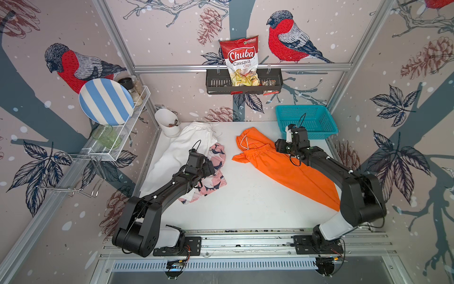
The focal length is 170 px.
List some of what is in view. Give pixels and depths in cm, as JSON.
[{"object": "white ceramic cup", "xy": [166, 119], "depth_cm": 111.6}, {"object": "green glass bowl", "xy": [105, 134], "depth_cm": 70.4}, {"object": "red Chuba chips bag", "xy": [240, 55], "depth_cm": 81.0}, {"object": "small snack packet", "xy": [265, 82], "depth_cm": 92.4}, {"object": "dark lid spice jar", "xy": [128, 82], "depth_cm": 80.4}, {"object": "blue white striped plate", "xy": [106, 101], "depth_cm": 73.7}]
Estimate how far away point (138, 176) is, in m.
1.019
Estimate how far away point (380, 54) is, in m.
0.786
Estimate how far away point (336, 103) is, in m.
1.121
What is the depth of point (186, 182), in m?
0.616
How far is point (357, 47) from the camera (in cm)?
88.2
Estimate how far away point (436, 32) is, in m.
0.569
